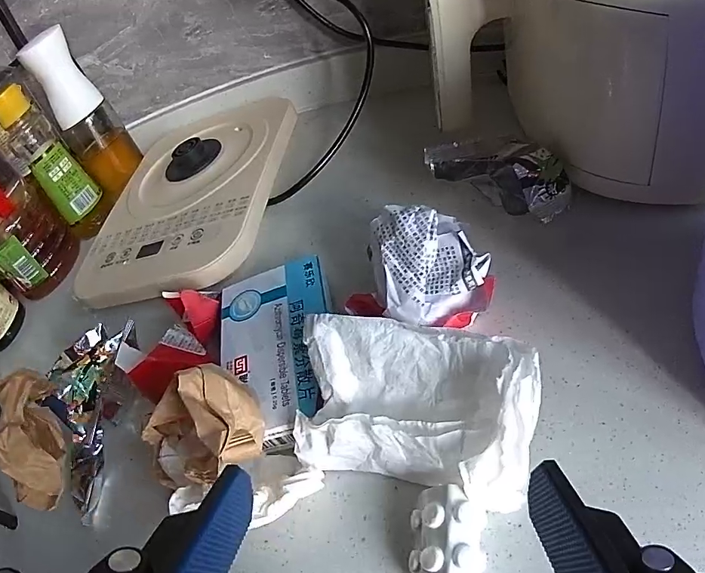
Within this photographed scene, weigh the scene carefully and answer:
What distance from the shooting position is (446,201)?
1.000ft

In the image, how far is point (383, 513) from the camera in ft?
0.622

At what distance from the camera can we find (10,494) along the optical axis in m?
0.258

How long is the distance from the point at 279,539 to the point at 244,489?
11.1 centimetres

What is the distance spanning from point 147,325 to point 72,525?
152mm

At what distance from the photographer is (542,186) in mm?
245

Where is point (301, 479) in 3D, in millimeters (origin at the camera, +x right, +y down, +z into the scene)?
(-23, 83, 188)

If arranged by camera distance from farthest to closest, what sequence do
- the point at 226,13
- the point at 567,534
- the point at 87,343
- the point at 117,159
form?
1. the point at 117,159
2. the point at 226,13
3. the point at 87,343
4. the point at 567,534

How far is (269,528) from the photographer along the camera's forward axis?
0.199 meters

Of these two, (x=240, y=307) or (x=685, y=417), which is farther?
(x=240, y=307)

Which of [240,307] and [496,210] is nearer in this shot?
[240,307]

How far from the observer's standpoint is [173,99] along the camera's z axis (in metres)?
0.446

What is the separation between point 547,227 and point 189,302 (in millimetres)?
223

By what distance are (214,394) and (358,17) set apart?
0.278 metres

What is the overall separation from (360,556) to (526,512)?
0.249 ft

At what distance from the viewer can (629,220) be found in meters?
0.252

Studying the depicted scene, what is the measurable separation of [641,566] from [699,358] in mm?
179

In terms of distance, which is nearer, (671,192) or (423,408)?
(423,408)

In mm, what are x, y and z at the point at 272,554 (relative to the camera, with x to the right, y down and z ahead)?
(-40, 124, 190)

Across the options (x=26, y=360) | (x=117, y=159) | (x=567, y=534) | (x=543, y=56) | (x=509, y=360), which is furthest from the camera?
(x=117, y=159)

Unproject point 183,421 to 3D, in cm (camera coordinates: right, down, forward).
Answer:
(-7.9, 6.1, 19.9)

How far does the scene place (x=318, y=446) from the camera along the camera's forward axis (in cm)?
19.3

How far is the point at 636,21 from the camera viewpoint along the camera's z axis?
6.46 inches
